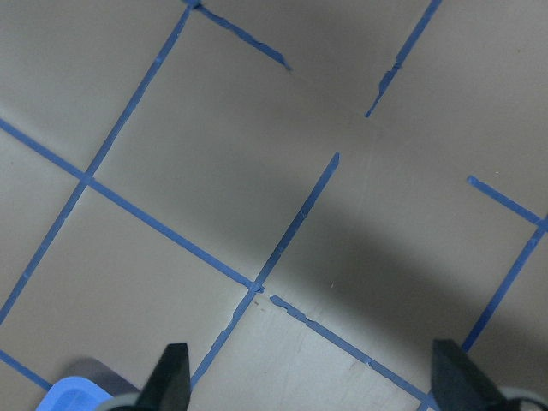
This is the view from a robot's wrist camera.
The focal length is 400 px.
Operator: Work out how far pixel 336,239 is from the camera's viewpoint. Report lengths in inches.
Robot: About 18.7 in.
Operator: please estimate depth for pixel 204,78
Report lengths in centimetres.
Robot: About 48.2 cm.
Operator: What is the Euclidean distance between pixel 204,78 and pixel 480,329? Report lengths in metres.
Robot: About 0.442 m.
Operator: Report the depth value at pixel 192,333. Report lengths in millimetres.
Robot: About 483 mm.
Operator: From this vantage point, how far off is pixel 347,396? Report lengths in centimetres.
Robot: About 46.8 cm.
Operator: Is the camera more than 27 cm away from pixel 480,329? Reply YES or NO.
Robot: YES.
